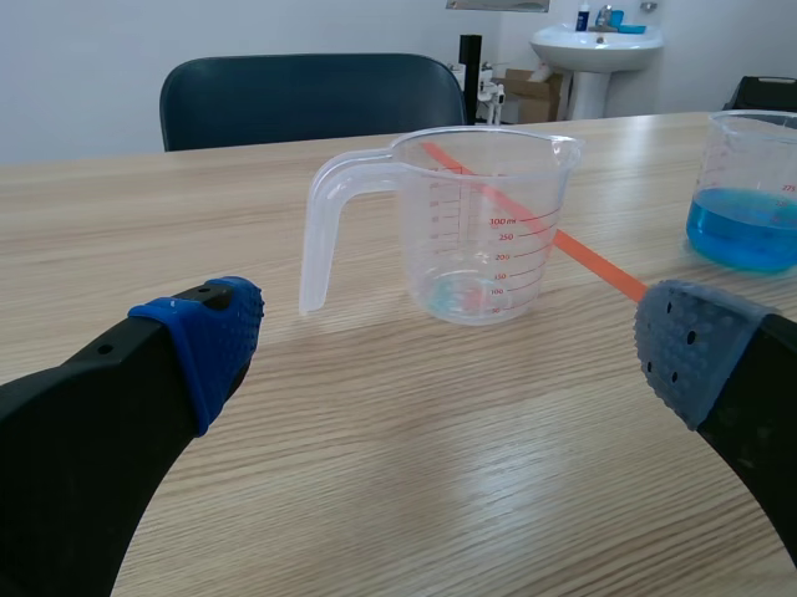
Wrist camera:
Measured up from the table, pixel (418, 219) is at 61 mm.
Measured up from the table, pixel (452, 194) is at 79 mm.
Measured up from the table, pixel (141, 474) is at 89 mm.
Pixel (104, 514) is 92 mm above the table.
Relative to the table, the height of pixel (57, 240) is 0 mm.
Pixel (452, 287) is 24 mm above the table.
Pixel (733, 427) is 91 mm above the table.
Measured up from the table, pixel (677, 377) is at 91 mm.
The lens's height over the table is 156 mm.
